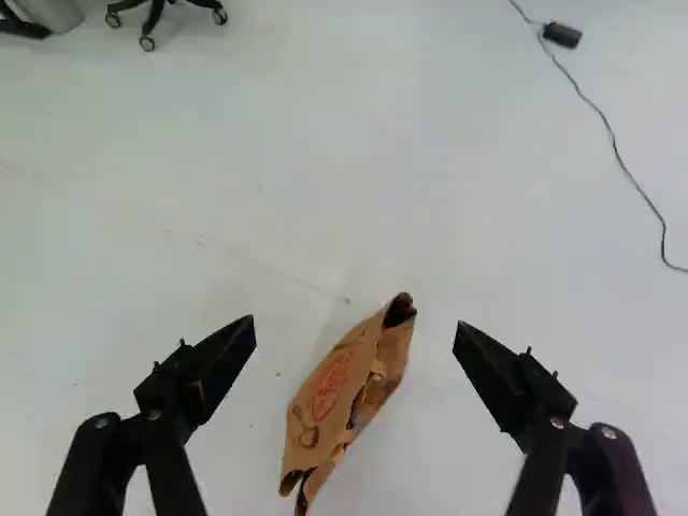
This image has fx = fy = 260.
Prompt: Tell me whether the brown paper grocery bag at (341, 396) is closer to the camera than the floor at (215, 160). Answer yes or no.
Response: yes

Prompt: Which has the lower depth value, the spot at (503, 314) or the spot at (435, 198)?
Response: the spot at (503, 314)

Prompt: The spot at (117, 213) or the spot at (425, 368): which one is farther away from the camera?
Response: the spot at (117, 213)

Prompt: Could you estimate how far the spot at (549, 42) is from the camera?
Response: ~1322 millimetres

Prompt: Distance between the spot at (425, 368) and the brown paper grocery bag at (341, 396) please
Response: ~374 millimetres

